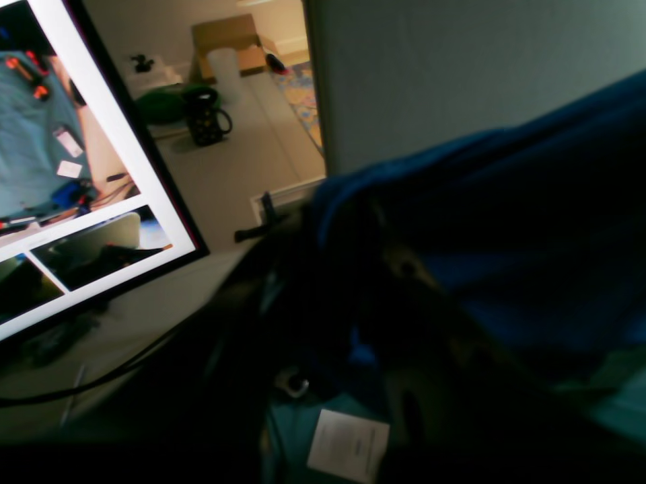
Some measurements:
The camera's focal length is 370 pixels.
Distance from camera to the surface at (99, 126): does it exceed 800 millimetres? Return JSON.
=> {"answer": false}
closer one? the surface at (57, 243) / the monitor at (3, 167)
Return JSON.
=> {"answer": "monitor at (3, 167)"}
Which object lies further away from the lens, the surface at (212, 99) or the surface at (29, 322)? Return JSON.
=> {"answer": "surface at (212, 99)"}
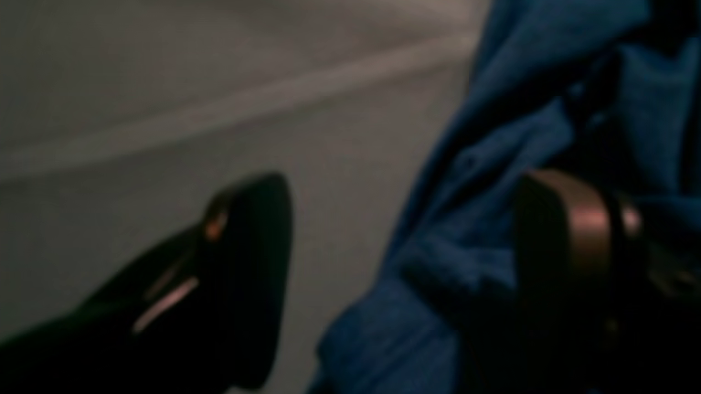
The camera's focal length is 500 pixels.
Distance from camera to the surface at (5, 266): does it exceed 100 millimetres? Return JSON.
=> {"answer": true}
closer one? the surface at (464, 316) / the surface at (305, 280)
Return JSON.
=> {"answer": "surface at (464, 316)"}
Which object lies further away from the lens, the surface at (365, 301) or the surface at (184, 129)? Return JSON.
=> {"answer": "surface at (184, 129)"}
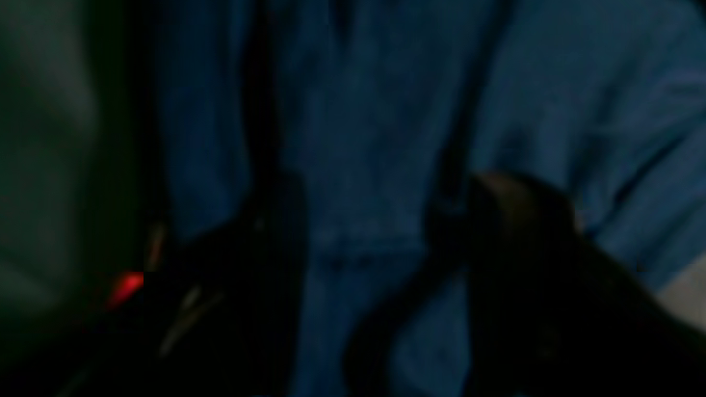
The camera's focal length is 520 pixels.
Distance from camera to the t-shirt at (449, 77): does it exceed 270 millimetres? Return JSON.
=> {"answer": false}
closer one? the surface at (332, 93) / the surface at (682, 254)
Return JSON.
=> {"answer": "surface at (332, 93)"}
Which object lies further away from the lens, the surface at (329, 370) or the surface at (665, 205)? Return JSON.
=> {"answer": "surface at (665, 205)"}
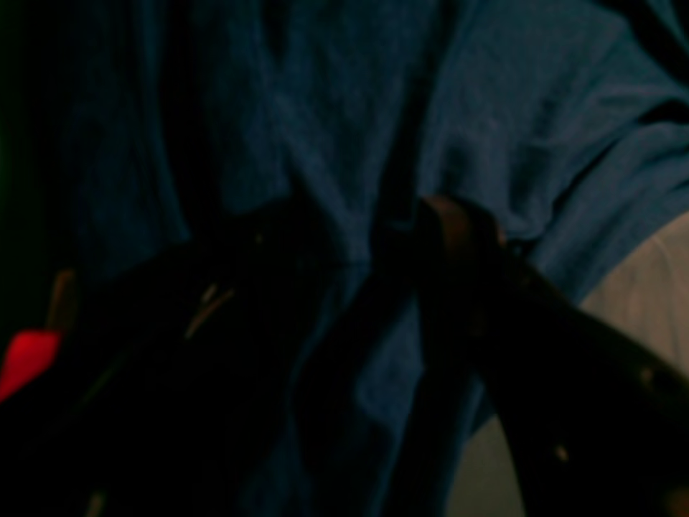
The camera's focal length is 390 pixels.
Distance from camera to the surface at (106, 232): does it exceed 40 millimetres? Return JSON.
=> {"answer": true}
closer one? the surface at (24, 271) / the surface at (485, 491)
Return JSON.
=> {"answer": "surface at (24, 271)"}
